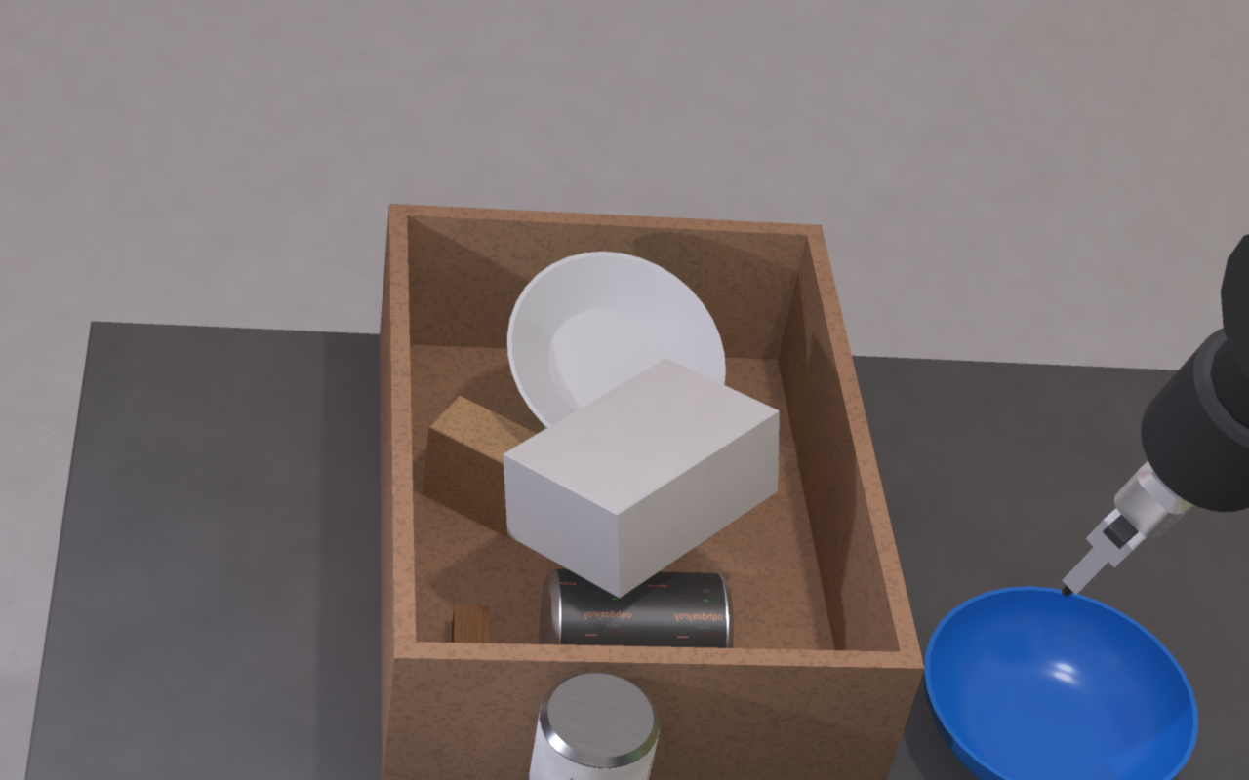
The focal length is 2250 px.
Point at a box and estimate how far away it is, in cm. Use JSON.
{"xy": [471, 461], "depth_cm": 144.5}
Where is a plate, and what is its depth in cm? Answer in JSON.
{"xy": [604, 331], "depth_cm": 148.7}
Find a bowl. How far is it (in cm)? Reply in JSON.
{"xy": [1057, 690], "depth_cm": 143.3}
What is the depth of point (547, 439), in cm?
134.6
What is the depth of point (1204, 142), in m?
3.04
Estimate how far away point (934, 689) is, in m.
1.39
